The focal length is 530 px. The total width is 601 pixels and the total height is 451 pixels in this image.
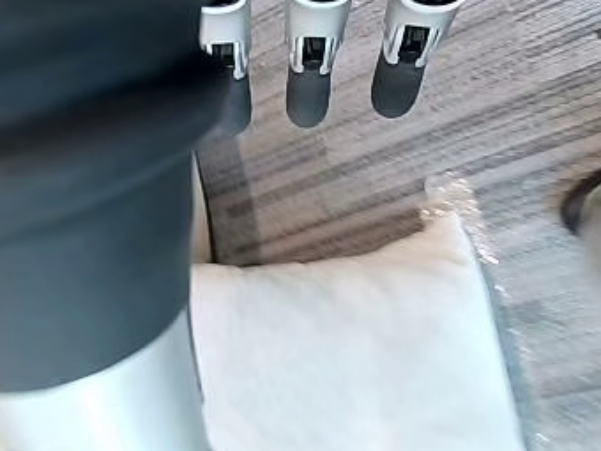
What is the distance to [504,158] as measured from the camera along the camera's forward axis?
513mm

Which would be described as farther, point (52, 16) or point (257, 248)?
point (257, 248)

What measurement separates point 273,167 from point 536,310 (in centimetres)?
30.6

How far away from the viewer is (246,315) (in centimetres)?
40.4

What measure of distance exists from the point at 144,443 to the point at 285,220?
1.778 ft

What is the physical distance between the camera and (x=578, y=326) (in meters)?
0.49

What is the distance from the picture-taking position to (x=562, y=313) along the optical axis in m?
0.49

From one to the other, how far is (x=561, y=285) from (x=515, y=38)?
9.19 inches

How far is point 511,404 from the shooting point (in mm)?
488

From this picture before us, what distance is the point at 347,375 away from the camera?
0.41 metres

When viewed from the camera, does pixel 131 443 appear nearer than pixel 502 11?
Yes

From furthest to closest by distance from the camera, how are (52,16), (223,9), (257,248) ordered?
(257,248)
(223,9)
(52,16)

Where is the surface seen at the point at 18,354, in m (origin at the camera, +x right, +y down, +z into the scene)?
(-0.033, 0.015, 0.062)

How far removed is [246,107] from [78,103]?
113mm

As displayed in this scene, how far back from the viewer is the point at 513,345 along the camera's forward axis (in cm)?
50.5

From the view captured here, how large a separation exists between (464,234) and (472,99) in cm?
13.2

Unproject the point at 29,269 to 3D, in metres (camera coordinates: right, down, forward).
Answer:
(-0.029, 0.005, 0.058)

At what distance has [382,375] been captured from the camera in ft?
1.37

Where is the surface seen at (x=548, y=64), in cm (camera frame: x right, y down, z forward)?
(23.1, -15.0, 49.9)

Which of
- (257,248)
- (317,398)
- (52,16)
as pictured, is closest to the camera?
(52,16)

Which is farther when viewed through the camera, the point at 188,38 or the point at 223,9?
the point at 223,9

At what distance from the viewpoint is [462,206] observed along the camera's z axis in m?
0.53
